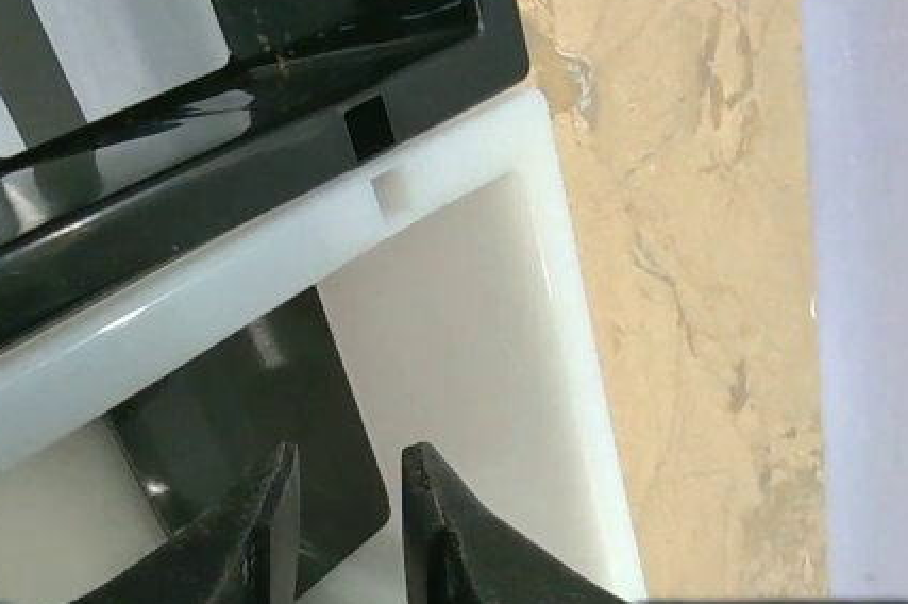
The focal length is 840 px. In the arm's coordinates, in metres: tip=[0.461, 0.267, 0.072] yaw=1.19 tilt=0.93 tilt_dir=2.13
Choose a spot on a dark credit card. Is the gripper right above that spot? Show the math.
Dark credit card: at (279, 413)
Spot straight below the gripper: (221, 412)
Offset right in the image ≈ 0.015 m
Offset up in the image ≈ -0.003 m
Image right, in the arm's axes = (cos(yaw), sin(yaw)) = (cos(1.19), sin(1.19)) = (0.372, 0.928)
Image up, in the arm's axes = (-sin(yaw), cos(yaw)) = (-0.928, 0.372)
Move = offset right × image right + offset up × image up = 0.015 × (0.372, 0.928) + (-0.003) × (-0.928, 0.372) = (0.008, 0.013) m
New position = tip + move = (0.461, 0.267) + (0.008, 0.013) = (0.469, 0.280) m
Length of the move = √(0.008² + 0.013²) = 0.015 m
Lined up (within 0.02 m)? 0.015 < 0.02, so yes
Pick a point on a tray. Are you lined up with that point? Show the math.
Tray: at (556, 339)
Spot straight below the gripper: (221, 412)
Offset right in the image ≈ 0.029 m
Offset up in the image ≈ 0.021 m
Image right, in the arm's axes = (cos(yaw), sin(yaw)) = (cos(1.19), sin(1.19)) = (0.372, 0.928)
Image up, in the arm's axes = (-sin(yaw), cos(yaw)) = (-0.928, 0.372)
Move = offset right × image right + offset up × image up = 0.029 × (0.372, 0.928) + 0.021 × (-0.928, 0.372) = (-0.009, 0.035) m
New position = tip + move = (0.461, 0.267) + (-0.009, 0.035) = (0.452, 0.302) m
Length of the move = √((-0.009)² + 0.035²) = 0.036 m
Lined up (within 0.02 m)? 0.036 ≥ 0.02, so no
